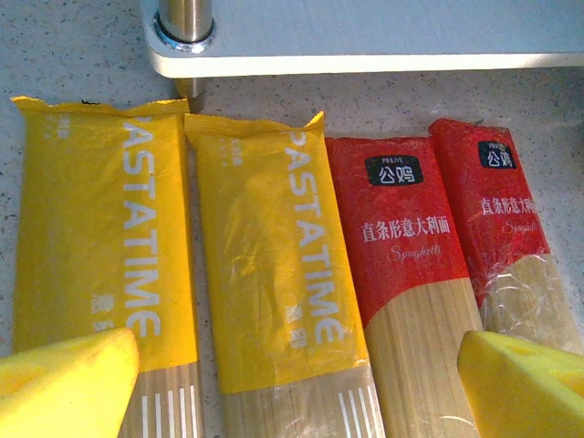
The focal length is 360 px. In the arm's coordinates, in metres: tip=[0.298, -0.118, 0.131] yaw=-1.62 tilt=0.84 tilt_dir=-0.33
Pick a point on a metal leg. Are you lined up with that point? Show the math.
Metal leg: at (185, 18)
Going straight down, the gripper lands at: (241, 342)
Offset right in the picture ≈ -0.042 m
Offset up in the picture ≈ 0.141 m
Picture right, in the arm's axes = (cos(yaw), sin(yaw)) = (cos(-1.62), sin(-1.62)) = (-0.049, -0.999)
Picture up, in the arm's axes = (-sin(yaw), cos(yaw)) = (0.999, -0.049)
Move = offset right * picture right + offset up * picture up = -0.042 * (-0.049, -0.999) + 0.141 * (0.999, -0.049) = (0.143, 0.035) m
New position = tip + move = (0.298, -0.118) + (0.143, 0.035) = (0.441, -0.083) m
Length of the move = sqrt(0.143^2 + 0.035^2) = 0.147 m
Lined up (within 0.02 m)? 0.147 >= 0.02, so no
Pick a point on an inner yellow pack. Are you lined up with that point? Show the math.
Inner yellow pack: at (286, 321)
Going straight down, the gripper lands at: (241, 342)
Offset right in the picture ≈ 0.024 m
Offset up in the picture ≈ 0.010 m
Picture right, in the arm's axes = (cos(yaw), sin(yaw)) = (cos(-1.62), sin(-1.62)) = (-0.049, -0.999)
Picture up, in the arm's axes = (-sin(yaw), cos(yaw)) = (0.999, -0.049)
Move = offset right * picture right + offset up * picture up = 0.024 * (-0.049, -0.999) + 0.010 * (0.999, -0.049) = (0.009, -0.024) m
New position = tip + move = (0.298, -0.118) + (0.009, -0.024) = (0.307, -0.142) m
Length of the move = sqrt(0.009^2 + (-0.024)^2) = 0.026 m
Lined up (within 0.02 m)? 0.026 >= 0.02, so no
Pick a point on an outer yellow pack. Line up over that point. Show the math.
Outer yellow pack: at (104, 260)
Going straight down, the gripper lands at: (241, 342)
Offset right in the picture ≈ -0.070 m
Offset up in the picture ≈ 0.037 m
Picture right, in the arm's axes = (cos(yaw), sin(yaw)) = (cos(-1.62), sin(-1.62)) = (-0.049, -0.999)
Picture up, in the arm's axes = (-sin(yaw), cos(yaw)) = (0.999, -0.049)
Move = offset right * picture right + offset up * picture up = -0.070 * (-0.049, -0.999) + 0.037 * (0.999, -0.049) = (0.040, 0.068) m
New position = tip + move = (0.298, -0.118) + (0.040, 0.068) = (0.338, -0.050) m
Length of the move = sqrt(0.040^2 + 0.068^2) = 0.079 m
Lined up to begin with (within 0.02 m)? 0.079 >= 0.02, so no
